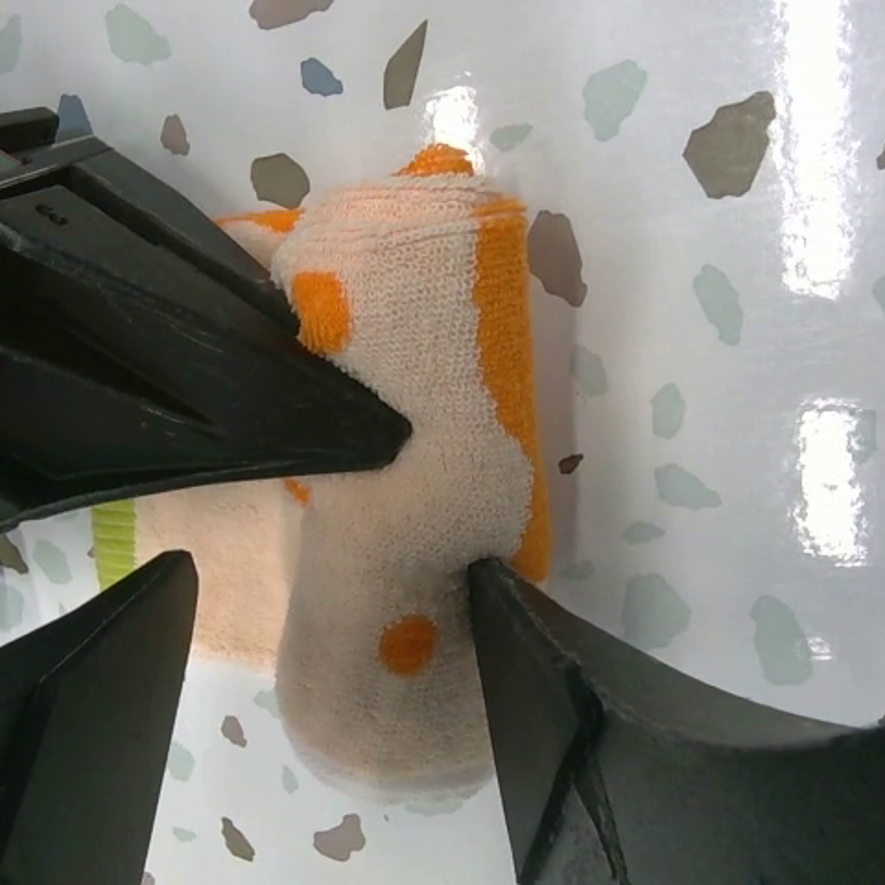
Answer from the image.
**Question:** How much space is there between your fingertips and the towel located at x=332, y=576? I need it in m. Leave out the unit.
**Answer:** 0.002

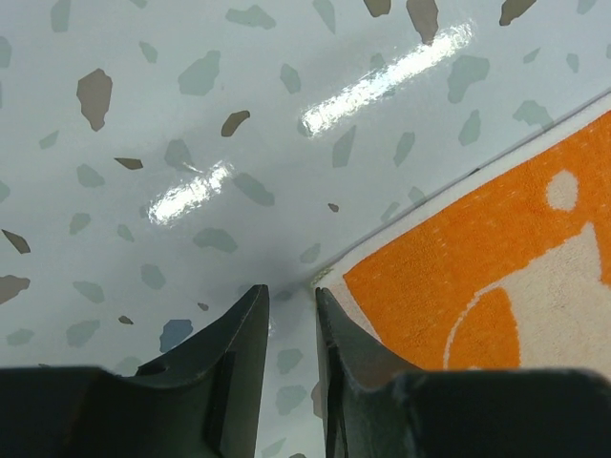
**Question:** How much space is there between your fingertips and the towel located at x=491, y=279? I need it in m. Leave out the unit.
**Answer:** 0.097

